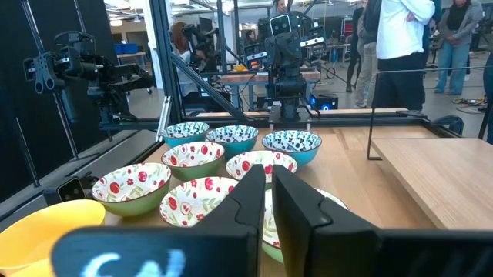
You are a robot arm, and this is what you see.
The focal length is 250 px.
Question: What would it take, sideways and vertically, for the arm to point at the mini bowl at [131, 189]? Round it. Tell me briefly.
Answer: Roughly 21cm to the left and 18cm down.

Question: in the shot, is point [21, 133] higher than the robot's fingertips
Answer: Yes.

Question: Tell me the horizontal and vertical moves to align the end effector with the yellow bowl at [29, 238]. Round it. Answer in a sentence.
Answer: Jog 29cm to the left and 18cm down.

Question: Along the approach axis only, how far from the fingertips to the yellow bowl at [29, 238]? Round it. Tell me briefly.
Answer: Around 16cm to go.

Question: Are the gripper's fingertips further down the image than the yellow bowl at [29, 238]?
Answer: No.

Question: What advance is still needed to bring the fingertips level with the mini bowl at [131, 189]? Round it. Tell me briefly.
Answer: Looks like 27cm.

